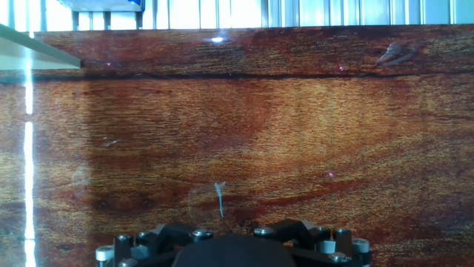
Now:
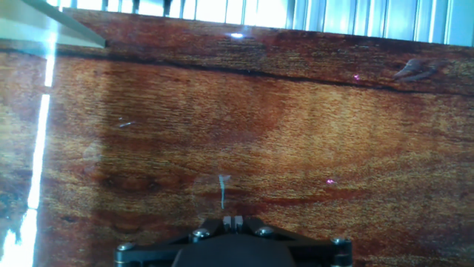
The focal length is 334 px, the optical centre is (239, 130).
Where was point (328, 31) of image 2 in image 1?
[304, 25]
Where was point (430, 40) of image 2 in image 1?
[407, 22]
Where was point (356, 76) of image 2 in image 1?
[338, 67]
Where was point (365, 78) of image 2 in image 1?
[347, 67]
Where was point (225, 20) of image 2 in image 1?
[200, 26]
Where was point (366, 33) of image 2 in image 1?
[342, 23]
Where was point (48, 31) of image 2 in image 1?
[22, 58]
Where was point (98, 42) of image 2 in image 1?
[73, 63]
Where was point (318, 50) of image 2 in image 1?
[297, 45]
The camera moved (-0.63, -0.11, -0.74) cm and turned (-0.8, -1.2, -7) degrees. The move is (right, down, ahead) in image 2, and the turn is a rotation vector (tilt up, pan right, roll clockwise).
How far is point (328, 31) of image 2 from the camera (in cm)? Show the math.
Same point in image 1: (304, 25)
Lens distortion: small
With the camera's turn undone = (304, 25) rotated by (0.8, 1.2, 7) degrees = (324, 29)
Parallax in x = 324 - 328 = -4 px, too small to triangulate
Estimated depth ~ 43.7 cm
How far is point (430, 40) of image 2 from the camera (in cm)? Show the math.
Same point in image 1: (407, 22)
Lens distortion: small
With the camera's turn undone = (407, 22) rotated by (0.8, 1.2, 7) degrees = (429, 38)
Parallax in y = 38 - 40 = -2 px, too small to triangulate
Estimated depth ~ 43.7 cm
